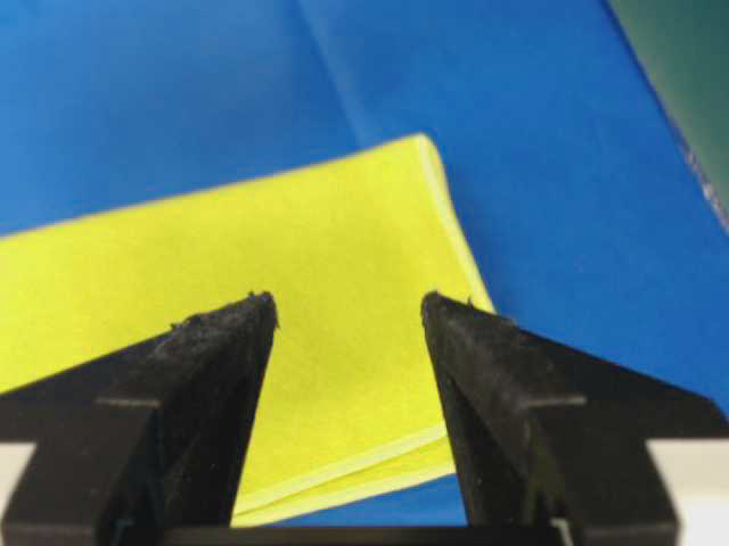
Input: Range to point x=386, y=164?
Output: 374mm.
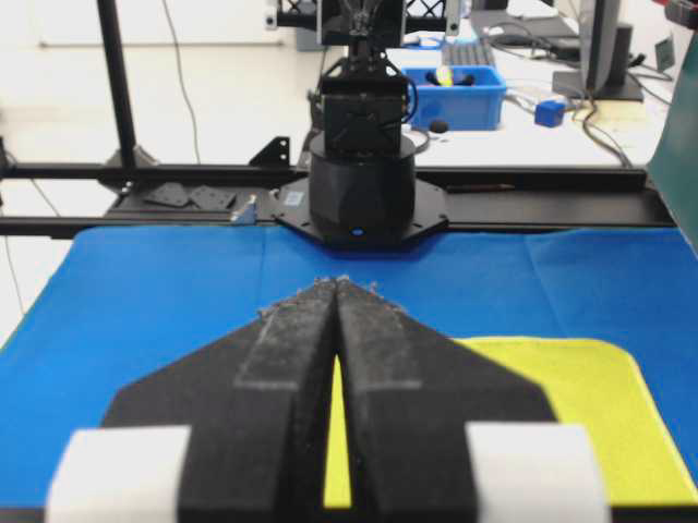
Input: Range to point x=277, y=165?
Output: 982mm.
